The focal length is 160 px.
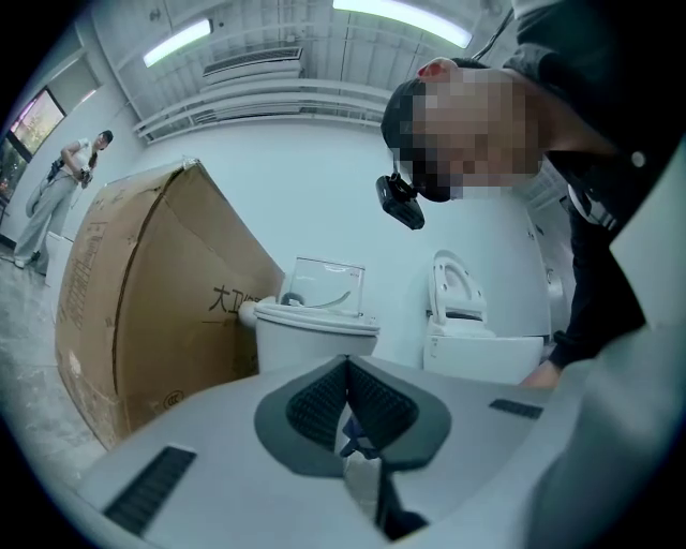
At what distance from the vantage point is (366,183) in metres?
1.278

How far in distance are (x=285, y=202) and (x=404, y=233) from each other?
943 mm

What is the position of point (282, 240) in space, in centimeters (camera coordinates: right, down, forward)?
(-42.0, -23.9, 105.1)

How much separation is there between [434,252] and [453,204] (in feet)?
2.243

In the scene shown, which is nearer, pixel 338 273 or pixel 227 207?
pixel 227 207

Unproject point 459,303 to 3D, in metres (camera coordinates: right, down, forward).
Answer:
(0.685, 0.168, 0.841)

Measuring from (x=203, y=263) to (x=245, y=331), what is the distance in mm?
339

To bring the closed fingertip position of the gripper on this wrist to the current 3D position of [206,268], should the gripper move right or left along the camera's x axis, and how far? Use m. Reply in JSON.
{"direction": "left", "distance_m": 0.333}

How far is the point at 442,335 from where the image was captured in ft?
2.425

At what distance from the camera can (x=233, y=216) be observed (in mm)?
372

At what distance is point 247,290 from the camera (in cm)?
53.1

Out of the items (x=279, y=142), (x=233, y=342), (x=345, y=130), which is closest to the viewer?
(x=233, y=342)

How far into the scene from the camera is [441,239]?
121.0 cm

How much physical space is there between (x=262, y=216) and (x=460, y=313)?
1480 mm

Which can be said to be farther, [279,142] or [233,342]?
[279,142]

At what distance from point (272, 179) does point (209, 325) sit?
129.9cm

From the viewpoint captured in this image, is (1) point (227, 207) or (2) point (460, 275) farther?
(2) point (460, 275)

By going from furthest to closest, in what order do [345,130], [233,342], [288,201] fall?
1. [345,130]
2. [288,201]
3. [233,342]

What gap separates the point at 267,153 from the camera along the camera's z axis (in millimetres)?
1283

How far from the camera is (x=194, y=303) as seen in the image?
11.27 inches

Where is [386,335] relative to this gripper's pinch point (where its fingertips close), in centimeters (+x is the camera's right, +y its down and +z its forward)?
(25.5, 31.7, 84.9)

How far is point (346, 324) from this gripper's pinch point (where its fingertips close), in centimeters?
20.4

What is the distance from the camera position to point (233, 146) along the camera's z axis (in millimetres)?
1287

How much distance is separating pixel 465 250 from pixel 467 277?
1.252ft

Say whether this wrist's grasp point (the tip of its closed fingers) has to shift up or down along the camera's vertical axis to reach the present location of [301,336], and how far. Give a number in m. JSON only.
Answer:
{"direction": "down", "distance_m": 0.064}

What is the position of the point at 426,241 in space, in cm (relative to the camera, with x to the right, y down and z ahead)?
(64.5, -26.8, 118.3)

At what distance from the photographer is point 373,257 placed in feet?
3.578
